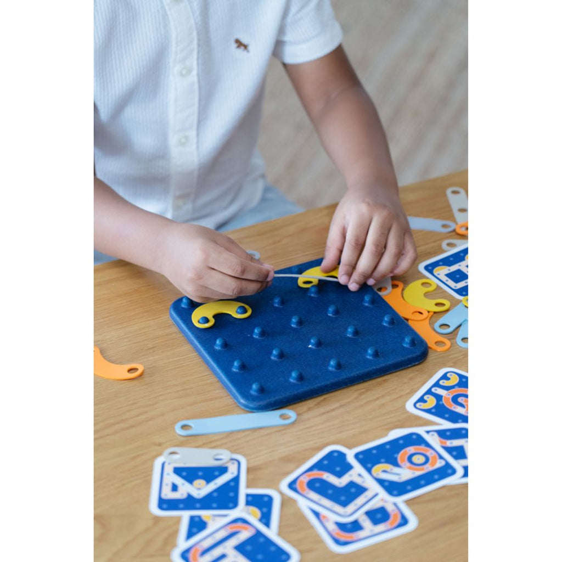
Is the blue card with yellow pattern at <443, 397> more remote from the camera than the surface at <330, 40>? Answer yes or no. No.
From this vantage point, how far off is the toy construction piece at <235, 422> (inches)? 40 inches.
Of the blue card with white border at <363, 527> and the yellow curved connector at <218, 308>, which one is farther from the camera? The yellow curved connector.
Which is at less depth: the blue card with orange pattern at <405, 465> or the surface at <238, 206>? The blue card with orange pattern at <405, 465>.
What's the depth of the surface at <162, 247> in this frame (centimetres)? 120 centimetres.
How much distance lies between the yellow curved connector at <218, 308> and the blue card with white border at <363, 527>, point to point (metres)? 0.31 metres.
